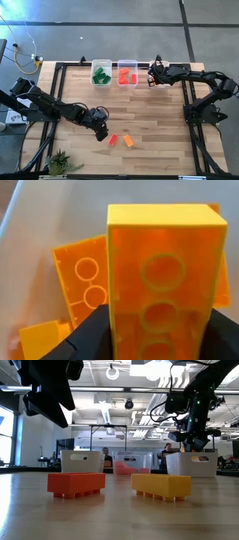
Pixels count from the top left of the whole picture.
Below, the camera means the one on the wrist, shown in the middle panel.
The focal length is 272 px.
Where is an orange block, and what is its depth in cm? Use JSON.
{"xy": [163, 276], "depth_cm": 7.6}
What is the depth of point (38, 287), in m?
0.170
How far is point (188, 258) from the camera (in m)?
0.074
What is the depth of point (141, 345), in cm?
8.6
